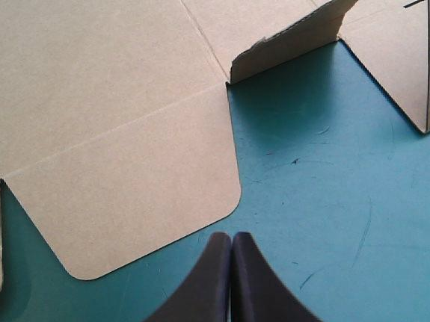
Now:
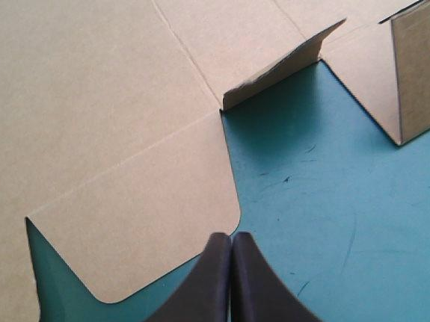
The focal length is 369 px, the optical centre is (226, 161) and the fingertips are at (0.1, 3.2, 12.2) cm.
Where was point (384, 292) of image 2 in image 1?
[399, 291]
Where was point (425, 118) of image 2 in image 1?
out of view
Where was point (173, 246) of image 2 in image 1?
[162, 223]
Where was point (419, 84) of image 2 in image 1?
out of view
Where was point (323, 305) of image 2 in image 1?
[329, 300]
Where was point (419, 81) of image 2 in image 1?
out of view
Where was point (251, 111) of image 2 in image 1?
[260, 87]
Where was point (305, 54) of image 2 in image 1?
[323, 28]
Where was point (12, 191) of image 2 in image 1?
out of view
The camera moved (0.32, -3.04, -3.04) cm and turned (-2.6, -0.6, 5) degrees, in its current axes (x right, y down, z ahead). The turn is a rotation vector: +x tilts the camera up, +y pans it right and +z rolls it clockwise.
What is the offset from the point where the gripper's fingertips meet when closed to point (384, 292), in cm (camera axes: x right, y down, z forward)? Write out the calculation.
Match in image 1: (399, 291)
Lens distortion: small
Without the rotation = (399, 291) rotated by (2.6, 0.6, -5) degrees = (411, 258)
Disparity in y = 258 - 292 = -34 px
Pixels from centre = 258 - 161 = 97 px
Depth = (focal length × move down - pixels from centre × move ahead) / disparity = (369 × (-3.04) - 97 × (-3.04)) / (-34) = (-1121.76 - (-294.88)) / (-34) = -826.88 / (-34) = 24.3 cm
Right of the camera ≈ 10.3 cm
Down from the camera ≈ 8.5 cm
From the fingertips = (right, down, depth) - fingertips = (10.3, 8.5, 24.3) - (0.1, 3.2, 12.2) = (10.2, 5.3, 12.1) cm
Between the fingers? no
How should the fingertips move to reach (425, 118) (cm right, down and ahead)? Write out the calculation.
Match in image 1: out of view, so can't triangulate
Depth ≈ 27.6 cm
Right of the camera = (x - centre x) × depth / focal length = (425 - 226) × 27.6 / 369 = 14.9 cm
Down from the camera = (y - centre y) × depth / focal length = (118 - 161) × 27.6 / 369 = -3.2 cm
From the fingertips = (right, down, depth) - fingertips = (14.9, -3.2, 27.6) - (0.1, 3.2, 12.2) = (14.8, -6.4, 15.4) cm
Between the fingers? no
